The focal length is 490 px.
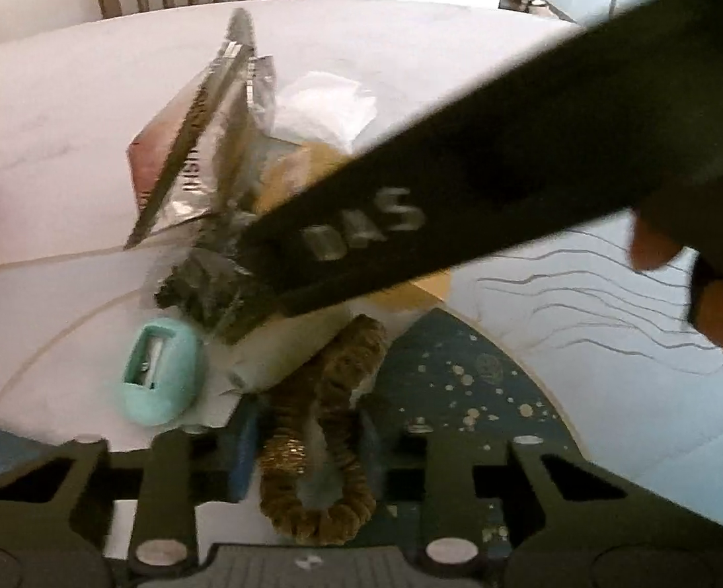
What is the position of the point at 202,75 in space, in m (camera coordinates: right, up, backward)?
(-0.058, 0.082, -0.165)

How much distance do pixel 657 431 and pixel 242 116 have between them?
0.21 meters

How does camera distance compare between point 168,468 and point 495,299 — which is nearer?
point 168,468

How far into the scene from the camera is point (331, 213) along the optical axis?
71mm

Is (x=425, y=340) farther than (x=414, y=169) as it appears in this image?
Yes

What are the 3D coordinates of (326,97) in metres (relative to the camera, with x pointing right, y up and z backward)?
(-0.018, 0.111, -0.264)

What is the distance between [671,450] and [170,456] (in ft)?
0.63

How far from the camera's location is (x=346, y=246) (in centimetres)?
7.3

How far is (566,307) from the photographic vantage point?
0.21 metres

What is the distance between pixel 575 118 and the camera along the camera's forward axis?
49 mm

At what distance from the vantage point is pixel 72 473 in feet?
0.24

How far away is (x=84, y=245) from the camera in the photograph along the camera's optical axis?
205mm

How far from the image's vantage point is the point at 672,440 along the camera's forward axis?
0.574 feet

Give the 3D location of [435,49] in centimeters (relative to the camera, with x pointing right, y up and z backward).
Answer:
(6.1, 18.8, -34.9)

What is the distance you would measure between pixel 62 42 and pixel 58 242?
26.2 centimetres

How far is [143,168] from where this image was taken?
0.17 meters

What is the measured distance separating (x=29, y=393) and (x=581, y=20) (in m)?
2.89

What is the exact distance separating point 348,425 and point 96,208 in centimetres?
17.5

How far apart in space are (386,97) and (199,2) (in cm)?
83.1

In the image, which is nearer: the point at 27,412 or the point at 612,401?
the point at 27,412

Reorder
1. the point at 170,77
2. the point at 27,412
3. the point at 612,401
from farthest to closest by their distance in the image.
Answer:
the point at 170,77 > the point at 612,401 > the point at 27,412

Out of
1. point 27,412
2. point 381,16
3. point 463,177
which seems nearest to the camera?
point 463,177

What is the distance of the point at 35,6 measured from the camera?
0.78 metres
